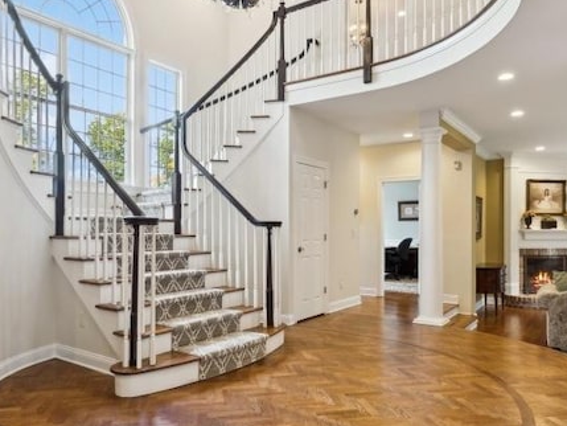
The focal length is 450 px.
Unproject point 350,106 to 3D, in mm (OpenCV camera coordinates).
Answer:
(831, -1303, 5606)

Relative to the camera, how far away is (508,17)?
3.34m

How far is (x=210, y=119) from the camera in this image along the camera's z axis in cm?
614

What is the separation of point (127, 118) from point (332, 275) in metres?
3.83

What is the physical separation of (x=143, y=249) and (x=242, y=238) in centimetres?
201

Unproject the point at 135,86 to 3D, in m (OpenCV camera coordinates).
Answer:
(-2.23, -1.89, 6.89)

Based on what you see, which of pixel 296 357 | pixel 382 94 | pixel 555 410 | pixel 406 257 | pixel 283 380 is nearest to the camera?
pixel 555 410

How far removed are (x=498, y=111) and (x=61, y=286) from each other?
539 cm

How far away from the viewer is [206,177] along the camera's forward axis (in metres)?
5.00

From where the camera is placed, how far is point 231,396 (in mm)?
3142

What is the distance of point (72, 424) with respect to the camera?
2.66 meters

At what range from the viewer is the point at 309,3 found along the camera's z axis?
5389mm

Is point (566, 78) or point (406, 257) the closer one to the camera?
point (566, 78)

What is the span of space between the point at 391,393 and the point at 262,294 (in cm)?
208

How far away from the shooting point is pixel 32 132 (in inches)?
163

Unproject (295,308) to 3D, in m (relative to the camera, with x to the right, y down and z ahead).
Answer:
(0.15, 1.20, 5.56)

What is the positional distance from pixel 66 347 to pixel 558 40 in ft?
15.9

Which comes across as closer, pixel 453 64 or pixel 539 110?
pixel 453 64

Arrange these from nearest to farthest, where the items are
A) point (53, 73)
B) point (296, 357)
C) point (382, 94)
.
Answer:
1. point (296, 357)
2. point (382, 94)
3. point (53, 73)

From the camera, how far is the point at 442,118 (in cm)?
561

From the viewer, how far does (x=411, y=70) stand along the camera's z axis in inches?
182

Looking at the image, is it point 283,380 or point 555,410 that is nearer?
point 555,410

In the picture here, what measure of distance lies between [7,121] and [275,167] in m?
2.91
